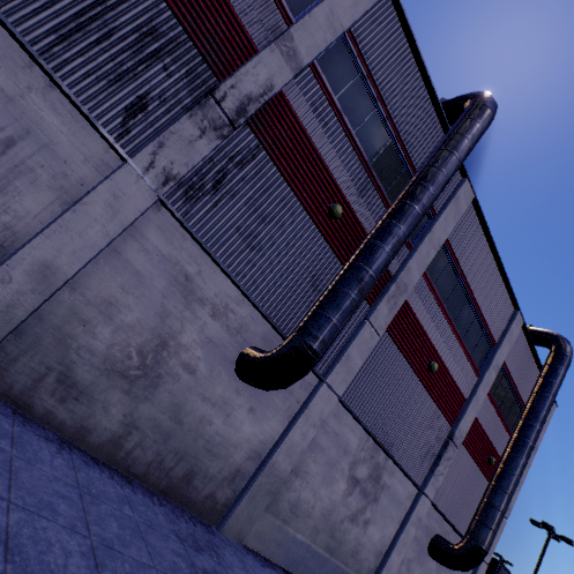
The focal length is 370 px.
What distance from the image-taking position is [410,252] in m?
13.4

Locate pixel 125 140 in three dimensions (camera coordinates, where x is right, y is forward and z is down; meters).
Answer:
(-3.37, 7.62, -3.05)

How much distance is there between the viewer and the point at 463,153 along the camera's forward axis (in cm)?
1147

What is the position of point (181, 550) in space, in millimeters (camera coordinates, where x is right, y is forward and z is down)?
(-1987, 6934, 4972)

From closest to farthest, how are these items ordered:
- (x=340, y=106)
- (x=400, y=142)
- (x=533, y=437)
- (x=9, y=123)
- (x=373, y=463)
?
(x=9, y=123) < (x=340, y=106) < (x=400, y=142) < (x=373, y=463) < (x=533, y=437)

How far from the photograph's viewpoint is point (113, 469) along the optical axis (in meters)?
8.00

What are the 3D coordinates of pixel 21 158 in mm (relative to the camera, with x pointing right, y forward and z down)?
(-4842, 6639, -2337)

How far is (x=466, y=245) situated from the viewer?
51.2ft

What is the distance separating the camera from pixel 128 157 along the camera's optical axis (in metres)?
7.45

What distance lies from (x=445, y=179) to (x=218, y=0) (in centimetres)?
757

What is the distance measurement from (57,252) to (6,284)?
0.99 meters

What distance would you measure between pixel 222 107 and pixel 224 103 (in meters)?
0.13

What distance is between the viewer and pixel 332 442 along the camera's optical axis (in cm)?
1208

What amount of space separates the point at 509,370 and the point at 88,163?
2054 cm

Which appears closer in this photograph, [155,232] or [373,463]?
[155,232]

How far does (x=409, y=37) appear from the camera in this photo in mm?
12175

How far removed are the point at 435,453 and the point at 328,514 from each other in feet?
20.0

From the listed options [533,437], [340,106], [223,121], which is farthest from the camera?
[533,437]

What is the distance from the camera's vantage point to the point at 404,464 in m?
14.6

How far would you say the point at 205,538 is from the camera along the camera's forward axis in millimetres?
8439

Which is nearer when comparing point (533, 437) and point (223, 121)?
point (223, 121)

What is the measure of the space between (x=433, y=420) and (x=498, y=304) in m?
6.56
